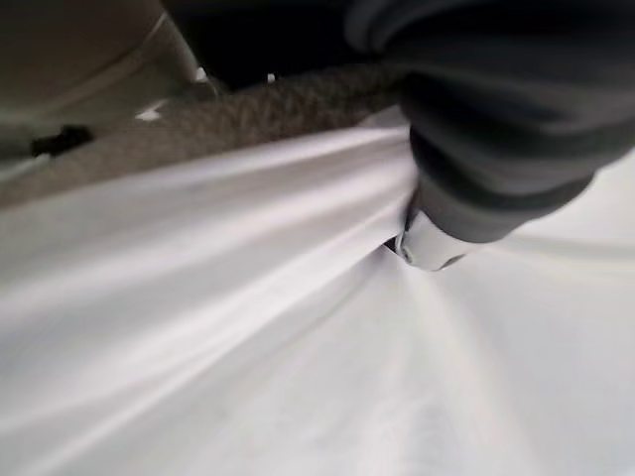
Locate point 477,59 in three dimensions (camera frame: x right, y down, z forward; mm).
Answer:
(22, -28, 45)

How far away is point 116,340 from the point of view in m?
0.097

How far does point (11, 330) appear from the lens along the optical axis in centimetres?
7.8

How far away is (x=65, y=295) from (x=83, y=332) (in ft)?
0.047

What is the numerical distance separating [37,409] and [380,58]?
13.6 cm

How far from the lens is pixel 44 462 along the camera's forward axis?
0.105m

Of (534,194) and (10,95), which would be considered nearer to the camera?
(534,194)

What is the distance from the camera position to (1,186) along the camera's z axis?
0.087 metres

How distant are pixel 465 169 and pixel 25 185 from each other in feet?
0.377

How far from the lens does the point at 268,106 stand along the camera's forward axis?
78 millimetres

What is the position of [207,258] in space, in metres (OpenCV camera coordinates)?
(-0.035, 0.001, 0.095)

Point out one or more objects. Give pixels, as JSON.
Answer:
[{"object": "cloth", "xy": [249, 328]}]

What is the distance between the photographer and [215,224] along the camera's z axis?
9.0 cm

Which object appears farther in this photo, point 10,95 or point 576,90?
point 10,95

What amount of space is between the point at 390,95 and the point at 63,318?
0.337 feet

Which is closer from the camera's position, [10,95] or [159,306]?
[159,306]

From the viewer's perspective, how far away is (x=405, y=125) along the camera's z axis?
7.5 centimetres

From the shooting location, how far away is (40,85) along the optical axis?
0.194 metres
